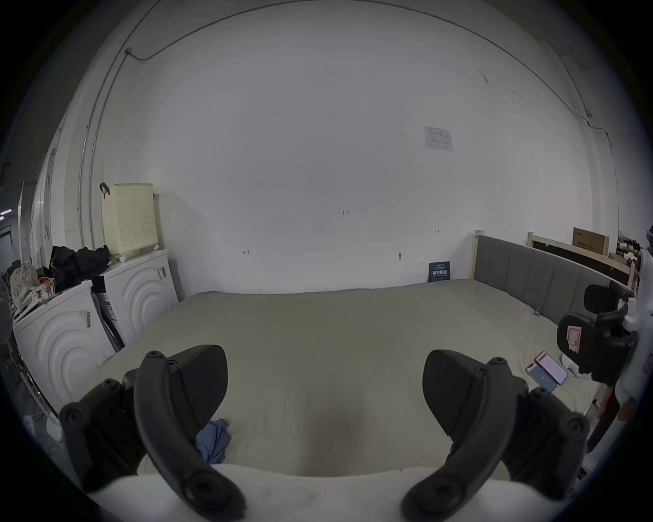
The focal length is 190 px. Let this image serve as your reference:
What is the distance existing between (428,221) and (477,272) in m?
0.508

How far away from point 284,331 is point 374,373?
1.319ft

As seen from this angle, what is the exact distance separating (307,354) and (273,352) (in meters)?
0.122

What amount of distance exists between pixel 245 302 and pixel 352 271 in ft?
2.210

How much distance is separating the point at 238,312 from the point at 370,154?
115.5 cm

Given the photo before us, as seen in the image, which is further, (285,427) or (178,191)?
(178,191)

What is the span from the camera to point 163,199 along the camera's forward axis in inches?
41.17

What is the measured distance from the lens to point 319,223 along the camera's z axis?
1.116 meters

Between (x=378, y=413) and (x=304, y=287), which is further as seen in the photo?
(x=304, y=287)

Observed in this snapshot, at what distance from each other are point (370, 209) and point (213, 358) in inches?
44.49

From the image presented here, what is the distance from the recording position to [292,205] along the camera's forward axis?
1088 millimetres

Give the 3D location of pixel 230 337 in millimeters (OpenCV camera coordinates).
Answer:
(-398, 312, 690)

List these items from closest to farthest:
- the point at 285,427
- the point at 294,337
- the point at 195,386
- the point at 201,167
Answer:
the point at 195,386
the point at 285,427
the point at 294,337
the point at 201,167

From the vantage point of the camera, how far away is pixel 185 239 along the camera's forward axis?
1127 mm

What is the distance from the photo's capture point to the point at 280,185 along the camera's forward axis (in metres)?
1.057

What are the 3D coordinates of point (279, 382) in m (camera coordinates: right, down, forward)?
(-0.138, 0.352, 0.483)

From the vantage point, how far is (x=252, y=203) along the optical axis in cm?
107.9

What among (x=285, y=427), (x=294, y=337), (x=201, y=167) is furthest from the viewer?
(x=201, y=167)

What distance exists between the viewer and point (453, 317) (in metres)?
0.726

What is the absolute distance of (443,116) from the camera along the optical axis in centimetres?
92.9

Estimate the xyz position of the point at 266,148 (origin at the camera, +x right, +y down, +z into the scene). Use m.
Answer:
(-0.363, -0.680, 0.995)

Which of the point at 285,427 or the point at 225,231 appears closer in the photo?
the point at 285,427

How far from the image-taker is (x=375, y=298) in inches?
39.83
